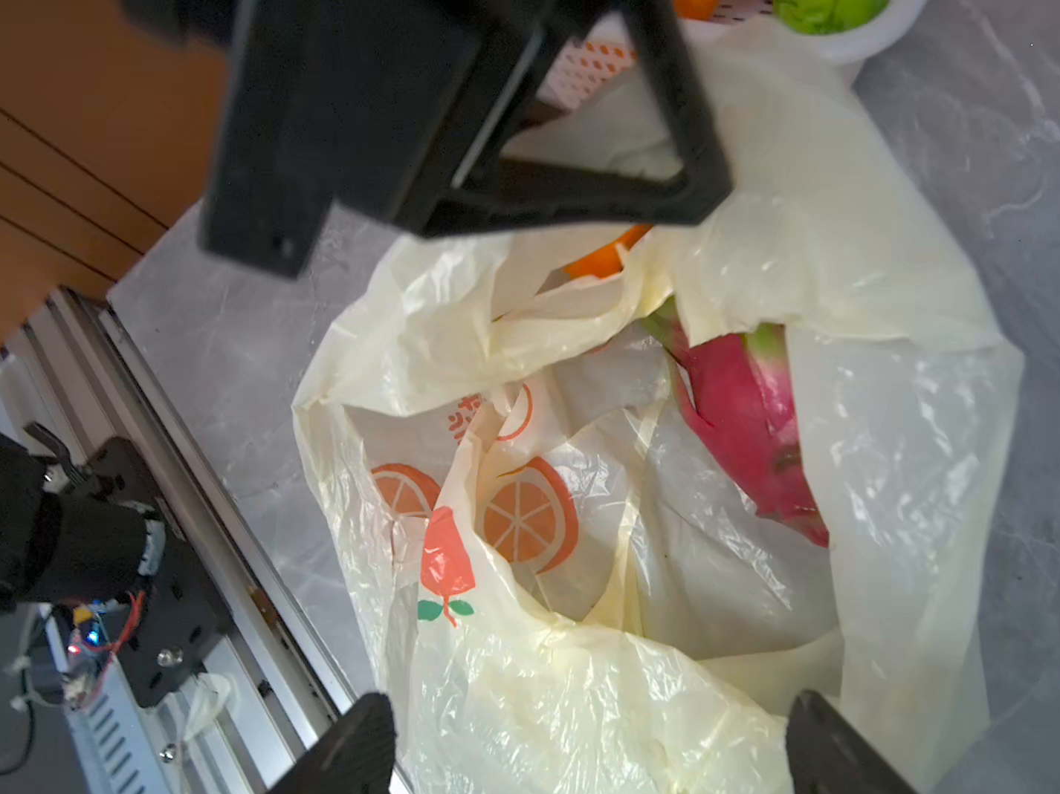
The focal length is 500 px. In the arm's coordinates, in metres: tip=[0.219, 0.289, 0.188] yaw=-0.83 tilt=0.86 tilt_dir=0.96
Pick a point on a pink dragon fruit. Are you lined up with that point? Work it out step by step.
Pink dragon fruit: at (742, 417)
Where the gripper would land if lowered vertically: (658, 682)
Error right in the picture ≈ 0.038 m
Error up in the picture ≈ 0.089 m
Picture right, in the arm's axes = (cos(yaw), sin(yaw)) = (cos(-0.83), sin(-0.83)) = (0.675, -0.738)
Picture up, in the arm's axes = (-sin(yaw), cos(yaw)) = (0.738, 0.675)
Move = error right × picture right + error up × picture up = 0.038 × (0.675, -0.738) + 0.089 × (0.738, 0.675) = (0.091, 0.032) m
Goal = tip + move = (0.219, 0.289) + (0.091, 0.032) = (0.310, 0.321) m
Distance to move = √(0.091² + 0.032²) = 0.096 m
Lined up (within 0.02 m)? 0.096 ≥ 0.02, so no
